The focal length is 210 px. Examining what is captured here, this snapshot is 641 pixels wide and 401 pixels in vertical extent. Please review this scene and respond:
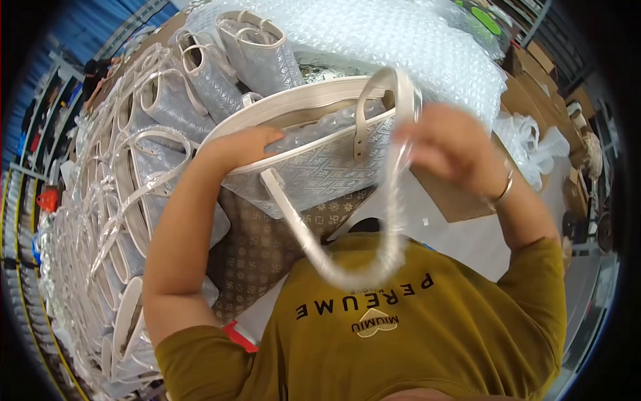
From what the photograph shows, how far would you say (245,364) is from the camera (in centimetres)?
16.2

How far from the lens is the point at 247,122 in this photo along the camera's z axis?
12.17 inches

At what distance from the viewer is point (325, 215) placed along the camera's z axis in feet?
1.665

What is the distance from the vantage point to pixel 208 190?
21.8 centimetres

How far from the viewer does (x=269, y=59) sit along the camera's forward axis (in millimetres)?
350

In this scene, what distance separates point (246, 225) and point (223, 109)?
0.333m

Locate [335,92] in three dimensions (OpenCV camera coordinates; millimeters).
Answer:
(37, -182, 298)

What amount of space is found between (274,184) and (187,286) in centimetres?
16.5

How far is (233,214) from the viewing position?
1.756ft

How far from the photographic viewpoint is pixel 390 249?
0.158 meters

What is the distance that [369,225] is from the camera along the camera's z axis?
689 mm

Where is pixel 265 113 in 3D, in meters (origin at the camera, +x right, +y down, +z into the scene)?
(-0.078, -0.150, 0.310)

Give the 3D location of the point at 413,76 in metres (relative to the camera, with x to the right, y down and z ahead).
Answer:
(0.248, -0.314, 0.388)

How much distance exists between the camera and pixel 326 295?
0.214m
